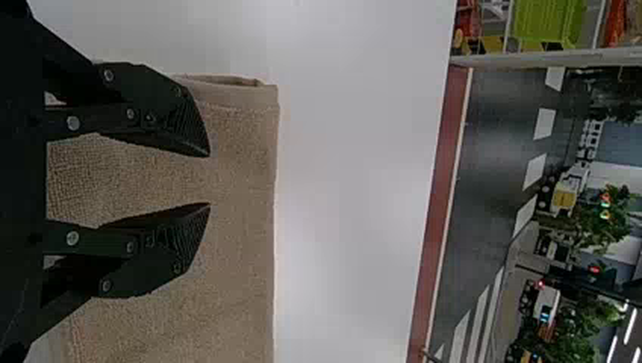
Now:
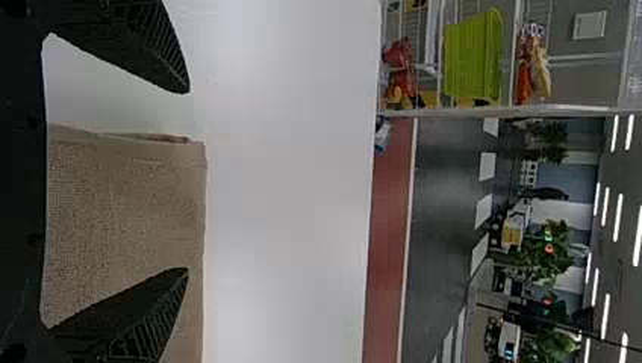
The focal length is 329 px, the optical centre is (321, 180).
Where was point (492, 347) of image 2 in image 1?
[527, 308]
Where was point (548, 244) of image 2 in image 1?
[605, 210]
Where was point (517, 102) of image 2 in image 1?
[602, 43]
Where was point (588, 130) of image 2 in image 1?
out of view
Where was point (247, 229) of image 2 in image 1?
[323, 161]
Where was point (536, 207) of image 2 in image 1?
[595, 171]
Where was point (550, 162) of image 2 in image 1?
[619, 122]
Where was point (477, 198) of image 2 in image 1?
[529, 158]
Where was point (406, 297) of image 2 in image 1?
[445, 253]
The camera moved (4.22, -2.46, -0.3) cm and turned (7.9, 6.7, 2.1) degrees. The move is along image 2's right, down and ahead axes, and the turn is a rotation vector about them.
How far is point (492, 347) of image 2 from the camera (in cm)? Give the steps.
Match in image 1: (527, 308)
Lens distortion: small
Corrected for the turn = (527, 308) rotated by (-7.9, -6.7, -2.1) degrees = (493, 346)
Shift in x = 493 - 492 = 1 px, too small to triangulate
Depth by eye ≈ 797.0 cm
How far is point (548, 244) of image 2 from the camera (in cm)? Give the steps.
Match in image 1: (605, 210)
Lens distortion: small
Corrected for the turn = (605, 210) rotated by (-7.9, -6.7, -2.1) degrees = (550, 243)
Shift in x = 550 - 548 = 2 px, too small to triangulate
Depth by eye ≈ 771.3 cm
